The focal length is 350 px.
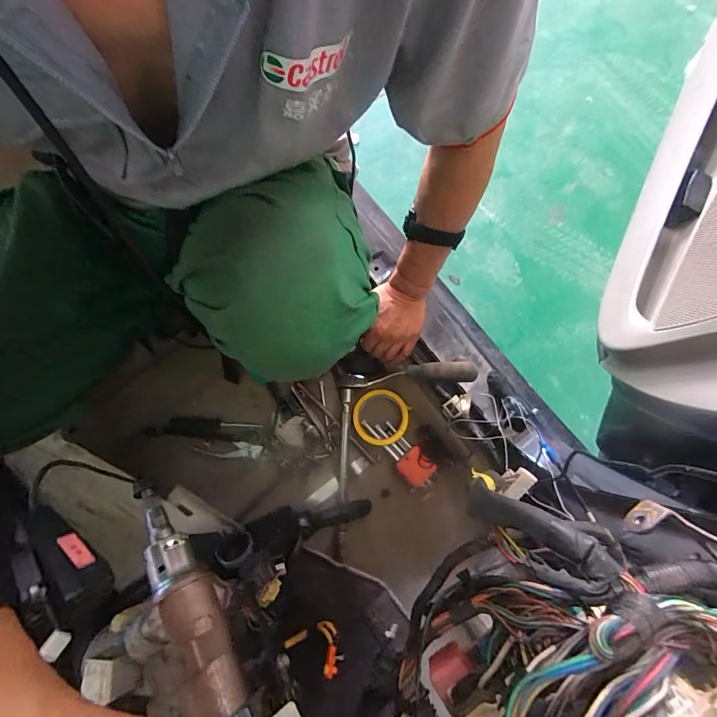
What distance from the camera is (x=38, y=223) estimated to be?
377mm

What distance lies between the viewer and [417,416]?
637 mm

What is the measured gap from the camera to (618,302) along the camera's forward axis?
0.500 metres

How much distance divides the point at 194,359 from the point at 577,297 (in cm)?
95.2

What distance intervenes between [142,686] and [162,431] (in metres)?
0.393

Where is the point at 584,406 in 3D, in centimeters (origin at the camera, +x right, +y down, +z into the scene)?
(57.3, 12.2, 88.5)

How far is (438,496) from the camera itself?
61.6 centimetres

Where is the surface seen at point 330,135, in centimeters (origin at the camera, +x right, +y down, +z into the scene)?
(-2.4, -19.2, 30.2)

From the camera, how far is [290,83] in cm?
22.6

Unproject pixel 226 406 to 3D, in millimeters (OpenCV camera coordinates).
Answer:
(-237, 87, 643)

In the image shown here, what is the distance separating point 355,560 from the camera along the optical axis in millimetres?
585

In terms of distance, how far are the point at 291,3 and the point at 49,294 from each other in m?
0.379

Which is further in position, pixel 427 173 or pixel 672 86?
pixel 672 86

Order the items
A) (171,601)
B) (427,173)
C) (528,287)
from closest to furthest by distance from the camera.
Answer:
1. (171,601)
2. (427,173)
3. (528,287)

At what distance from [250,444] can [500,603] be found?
48.5 cm

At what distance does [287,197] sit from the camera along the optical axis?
24.2 cm

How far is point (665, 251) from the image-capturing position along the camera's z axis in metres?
0.510

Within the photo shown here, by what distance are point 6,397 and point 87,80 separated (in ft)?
1.103

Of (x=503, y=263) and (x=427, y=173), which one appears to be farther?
(x=503, y=263)

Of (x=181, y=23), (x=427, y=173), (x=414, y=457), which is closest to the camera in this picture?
(x=181, y=23)

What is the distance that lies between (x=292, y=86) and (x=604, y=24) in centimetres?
149.0

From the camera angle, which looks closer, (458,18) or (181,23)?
(181,23)

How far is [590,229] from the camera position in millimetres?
989
